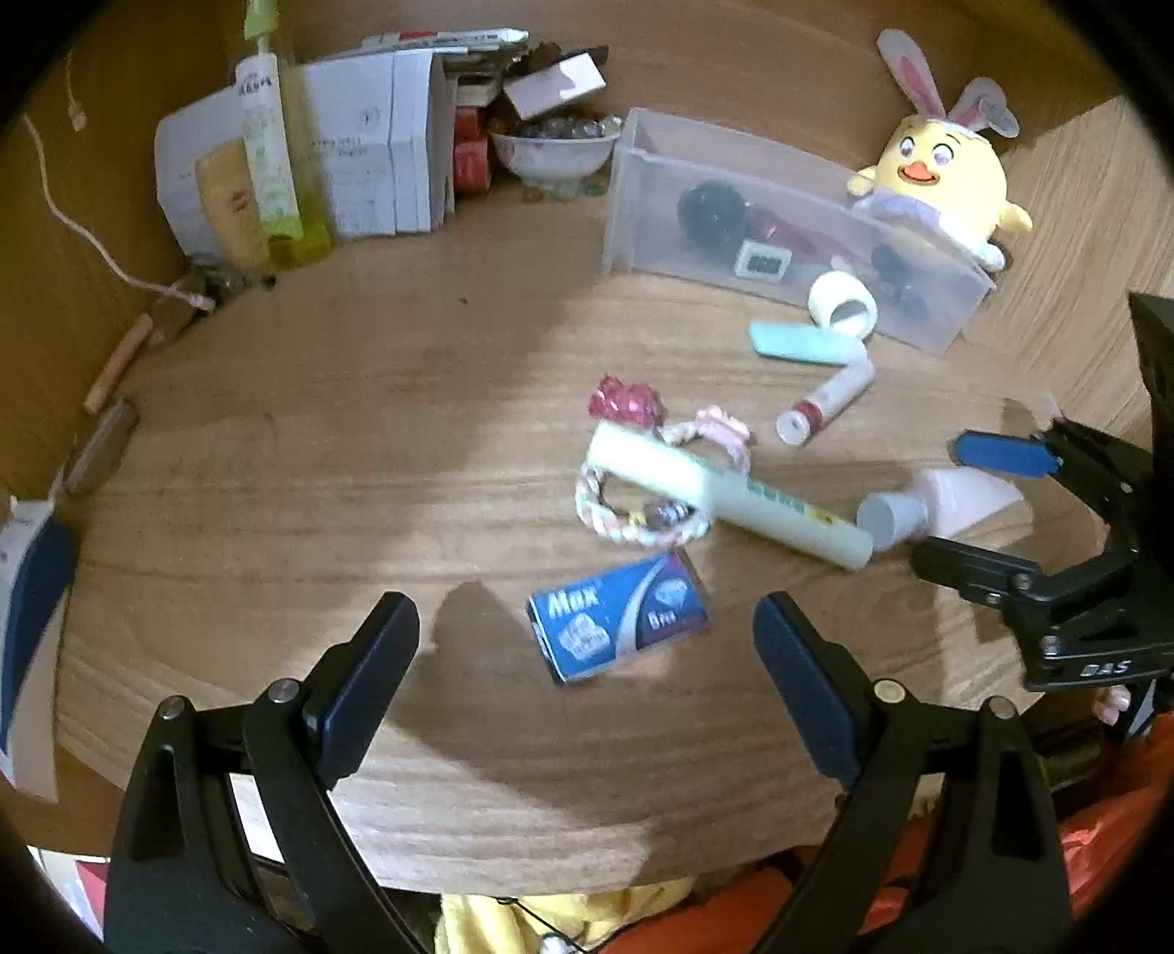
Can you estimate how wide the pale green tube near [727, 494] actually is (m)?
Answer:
about 0.016m
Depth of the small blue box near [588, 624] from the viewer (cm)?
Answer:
about 12.2cm
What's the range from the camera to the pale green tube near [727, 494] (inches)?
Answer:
about 5.4in
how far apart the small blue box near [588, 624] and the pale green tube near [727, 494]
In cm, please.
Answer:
about 5.9cm
